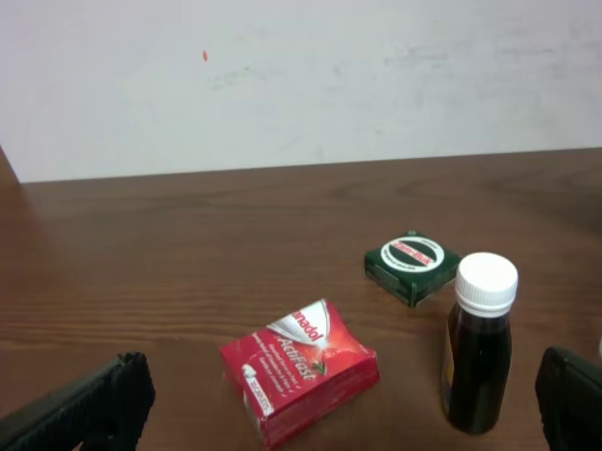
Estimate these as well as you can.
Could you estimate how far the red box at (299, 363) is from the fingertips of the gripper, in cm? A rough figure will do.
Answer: 18 cm
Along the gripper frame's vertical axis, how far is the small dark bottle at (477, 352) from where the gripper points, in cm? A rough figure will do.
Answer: Down: 8 cm
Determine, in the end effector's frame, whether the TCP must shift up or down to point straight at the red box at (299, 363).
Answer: Down
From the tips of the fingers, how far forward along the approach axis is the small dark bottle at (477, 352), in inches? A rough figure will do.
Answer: 4 in
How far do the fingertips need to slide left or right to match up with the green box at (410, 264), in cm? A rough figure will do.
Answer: Right: 7 cm
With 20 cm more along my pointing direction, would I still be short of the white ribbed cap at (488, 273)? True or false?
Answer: False
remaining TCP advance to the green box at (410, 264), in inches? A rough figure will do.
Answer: 9 in
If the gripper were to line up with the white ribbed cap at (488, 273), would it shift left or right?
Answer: Right
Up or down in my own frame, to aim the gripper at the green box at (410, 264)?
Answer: Down
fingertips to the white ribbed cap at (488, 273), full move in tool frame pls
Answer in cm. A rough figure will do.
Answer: Right: 8 cm; down: 4 cm; forward: 10 cm
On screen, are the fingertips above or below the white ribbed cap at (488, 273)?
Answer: Below
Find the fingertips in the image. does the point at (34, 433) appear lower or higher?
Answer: Lower
